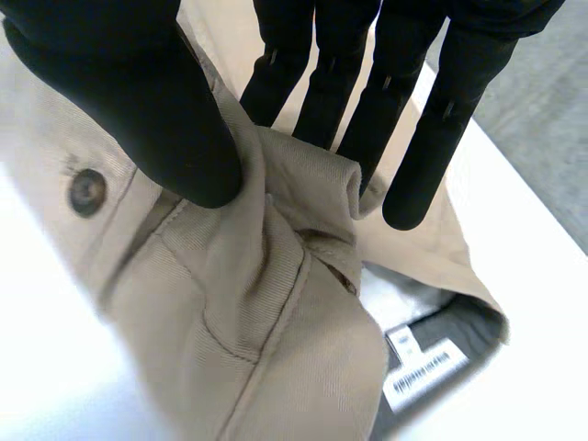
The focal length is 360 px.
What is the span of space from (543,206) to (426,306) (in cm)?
37.5

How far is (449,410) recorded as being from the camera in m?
0.22

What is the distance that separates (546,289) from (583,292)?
8.2 cm

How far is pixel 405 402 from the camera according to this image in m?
0.21

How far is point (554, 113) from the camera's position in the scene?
506 millimetres

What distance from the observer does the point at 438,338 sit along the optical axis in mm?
247

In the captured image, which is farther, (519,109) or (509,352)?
(519,109)

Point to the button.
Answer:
(86, 192)

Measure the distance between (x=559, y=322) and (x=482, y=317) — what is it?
0.464 ft

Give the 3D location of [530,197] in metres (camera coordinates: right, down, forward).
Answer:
(0.336, -0.029, 0.502)

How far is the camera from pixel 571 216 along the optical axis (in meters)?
0.50

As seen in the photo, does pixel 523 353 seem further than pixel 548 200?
No

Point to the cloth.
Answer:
(249,321)

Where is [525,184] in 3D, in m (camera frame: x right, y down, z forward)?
(0.348, -0.049, 0.533)

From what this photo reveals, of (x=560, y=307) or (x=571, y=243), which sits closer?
(x=560, y=307)

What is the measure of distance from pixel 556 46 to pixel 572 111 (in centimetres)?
9.5

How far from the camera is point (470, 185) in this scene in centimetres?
44.3

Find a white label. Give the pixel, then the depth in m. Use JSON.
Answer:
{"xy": [424, 367], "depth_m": 0.230}

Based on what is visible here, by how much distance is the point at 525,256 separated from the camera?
1.288ft

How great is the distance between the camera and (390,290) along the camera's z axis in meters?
0.26
